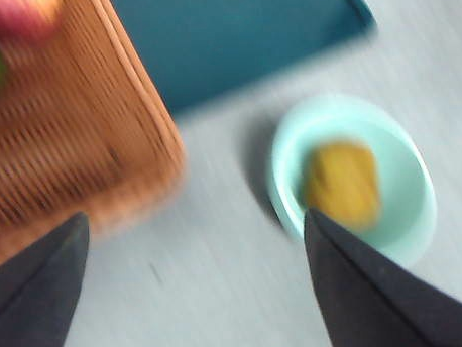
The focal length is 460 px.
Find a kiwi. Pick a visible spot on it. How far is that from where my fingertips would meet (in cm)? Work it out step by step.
Where the fingertips would meet: pixel (201, 223), depth ≈ 12.3 cm
Kiwi: pixel (342, 185), depth ≈ 33.3 cm
Forward = object depth - fingertip depth = 33.3 - 12.3 = 21.0 cm
Right of the fingertips ≈ 10.4 cm
Down from the fingertips ≈ 2.2 cm
Total distance = √(forward² + right² + down²) = √(21.0² + 10.4² + 2.2²) = 23.5 cm
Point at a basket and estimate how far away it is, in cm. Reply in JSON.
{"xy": [10, 124], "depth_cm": 32.7}
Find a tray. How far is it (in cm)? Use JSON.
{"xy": [231, 12], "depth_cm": 42.4}
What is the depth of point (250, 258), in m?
0.340
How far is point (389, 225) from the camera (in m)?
0.343
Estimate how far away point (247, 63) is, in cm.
40.5
